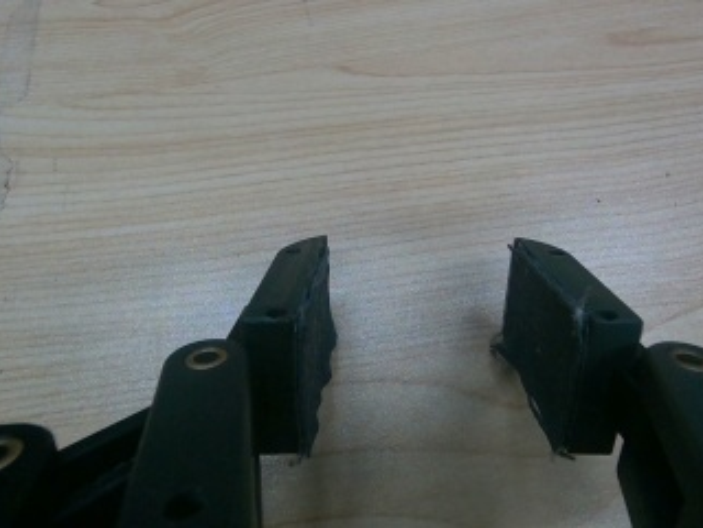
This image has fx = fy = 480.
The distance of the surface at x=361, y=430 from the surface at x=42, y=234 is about 10 cm.
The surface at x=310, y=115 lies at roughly 14 cm from the camera.
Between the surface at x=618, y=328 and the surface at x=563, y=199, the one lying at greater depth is the surface at x=563, y=199.
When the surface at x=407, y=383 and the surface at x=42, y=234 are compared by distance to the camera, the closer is the surface at x=407, y=383.
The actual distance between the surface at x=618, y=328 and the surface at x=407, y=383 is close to 5 cm.
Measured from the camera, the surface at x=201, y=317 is 12 cm away.
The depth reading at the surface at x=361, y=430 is 10 cm.
